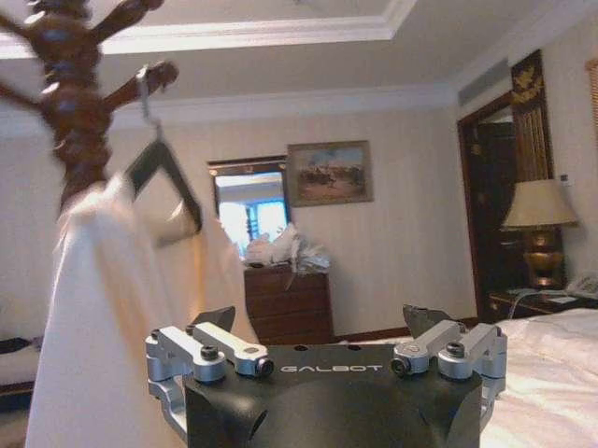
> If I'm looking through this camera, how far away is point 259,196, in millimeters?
3541
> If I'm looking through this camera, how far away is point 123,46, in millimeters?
2470
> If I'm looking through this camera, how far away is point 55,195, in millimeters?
3369
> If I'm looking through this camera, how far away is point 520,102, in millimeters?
2796
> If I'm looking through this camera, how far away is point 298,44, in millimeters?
2660
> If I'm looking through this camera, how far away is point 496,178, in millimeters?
3471
